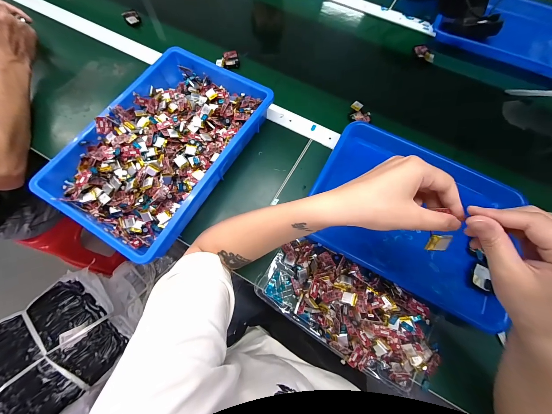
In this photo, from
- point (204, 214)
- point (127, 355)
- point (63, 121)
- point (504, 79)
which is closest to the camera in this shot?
point (127, 355)

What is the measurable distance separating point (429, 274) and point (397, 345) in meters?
0.12

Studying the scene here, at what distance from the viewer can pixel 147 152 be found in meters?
0.42

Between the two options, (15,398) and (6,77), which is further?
(15,398)

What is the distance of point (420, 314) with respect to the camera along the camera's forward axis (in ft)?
1.08

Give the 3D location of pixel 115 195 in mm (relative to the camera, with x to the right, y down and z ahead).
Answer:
(-278, -19, 404)

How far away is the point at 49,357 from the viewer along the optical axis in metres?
0.59

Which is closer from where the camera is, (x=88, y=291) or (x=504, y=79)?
(x=504, y=79)

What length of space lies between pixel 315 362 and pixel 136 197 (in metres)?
0.42

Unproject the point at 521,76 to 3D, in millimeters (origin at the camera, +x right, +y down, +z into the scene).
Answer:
(552, -293, 525)

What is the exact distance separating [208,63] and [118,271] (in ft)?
2.59

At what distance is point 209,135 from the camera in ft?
1.43

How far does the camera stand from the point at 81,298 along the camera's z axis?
67.5cm

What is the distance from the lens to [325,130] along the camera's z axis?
47.2cm

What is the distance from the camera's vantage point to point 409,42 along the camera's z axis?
2.115 feet

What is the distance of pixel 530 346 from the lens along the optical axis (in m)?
0.20

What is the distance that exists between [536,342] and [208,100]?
0.55 meters

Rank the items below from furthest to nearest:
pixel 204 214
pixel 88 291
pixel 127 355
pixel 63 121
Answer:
pixel 88 291
pixel 63 121
pixel 204 214
pixel 127 355

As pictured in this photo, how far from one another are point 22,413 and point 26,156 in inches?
23.96

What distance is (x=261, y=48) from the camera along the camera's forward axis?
120.1cm

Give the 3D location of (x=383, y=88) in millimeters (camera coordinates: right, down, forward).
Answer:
(342, -375, 739)

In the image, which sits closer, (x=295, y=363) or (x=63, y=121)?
(x=295, y=363)

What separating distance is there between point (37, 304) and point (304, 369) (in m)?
0.74
